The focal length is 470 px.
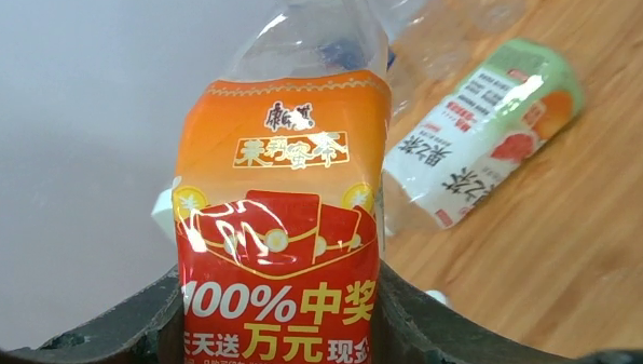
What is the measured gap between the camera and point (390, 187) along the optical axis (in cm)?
45.5

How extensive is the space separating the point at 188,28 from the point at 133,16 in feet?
0.227

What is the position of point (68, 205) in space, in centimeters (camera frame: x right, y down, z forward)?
(-33.7, 3.1, 59.7)

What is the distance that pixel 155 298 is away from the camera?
0.093m

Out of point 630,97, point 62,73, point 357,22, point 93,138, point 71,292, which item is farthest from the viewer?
point 71,292

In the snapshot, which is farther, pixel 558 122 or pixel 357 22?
pixel 558 122

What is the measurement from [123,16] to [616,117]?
0.538 metres

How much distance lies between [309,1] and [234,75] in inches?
1.27

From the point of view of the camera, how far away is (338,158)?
0.096 meters

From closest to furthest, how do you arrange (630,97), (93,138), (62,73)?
(630,97) → (62,73) → (93,138)

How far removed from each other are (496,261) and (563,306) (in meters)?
0.065

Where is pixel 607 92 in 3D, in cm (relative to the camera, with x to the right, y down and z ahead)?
(25.9, -8.1, 44.1)

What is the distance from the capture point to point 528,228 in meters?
0.408

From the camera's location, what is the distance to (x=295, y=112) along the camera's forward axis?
0.330ft

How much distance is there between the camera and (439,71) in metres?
0.592

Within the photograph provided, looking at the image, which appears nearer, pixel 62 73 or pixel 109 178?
pixel 62 73

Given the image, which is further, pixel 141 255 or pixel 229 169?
pixel 141 255

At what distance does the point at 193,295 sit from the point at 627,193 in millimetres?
387

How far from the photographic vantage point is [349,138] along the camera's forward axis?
0.097m

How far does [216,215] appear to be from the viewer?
0.095 m

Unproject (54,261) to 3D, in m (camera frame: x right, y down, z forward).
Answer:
(-0.367, 0.109, 0.611)

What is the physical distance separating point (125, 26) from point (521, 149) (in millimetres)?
471

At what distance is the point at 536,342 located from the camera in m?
0.349
